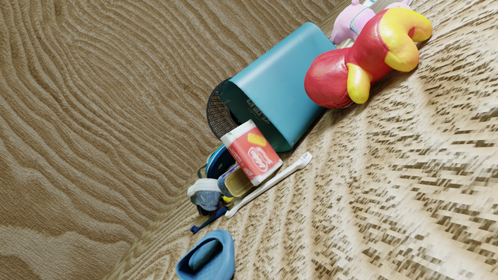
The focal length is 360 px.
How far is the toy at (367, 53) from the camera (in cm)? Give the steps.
Edges: (312, 100), (427, 18)
Physical span across the view ≈ 22.9 cm
Apparent span = √((427 - 312)² + (100 - 18)²) = 141 px
Distance = focal length × physical span / apparent span = 360 × 22.9 / 141 = 58.5 cm
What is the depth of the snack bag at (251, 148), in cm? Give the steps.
Edges: (234, 128), (269, 176)
Physical span across the view ≈ 11.4 cm
Apparent span = √((269 - 234)² + (176 - 128)²) = 59 px
Distance = focal length × physical span / apparent span = 360 × 11.4 / 59 = 69.6 cm
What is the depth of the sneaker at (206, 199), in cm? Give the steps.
Edges: (204, 178), (204, 215)
Physical span across the view ≈ 9.7 cm
Apparent span = 215 - 178 = 37 px
Distance = focal length × physical span / apparent span = 360 × 9.7 / 37 = 94.4 cm
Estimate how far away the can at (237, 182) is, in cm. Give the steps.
Edges: (221, 193), (245, 174)
Physical span across the view ≈ 6.4 cm
Apparent span = √((245 - 221)² + (193 - 174)²) = 31 px
Distance = focal length × physical span / apparent span = 360 × 6.4 / 31 = 74.3 cm
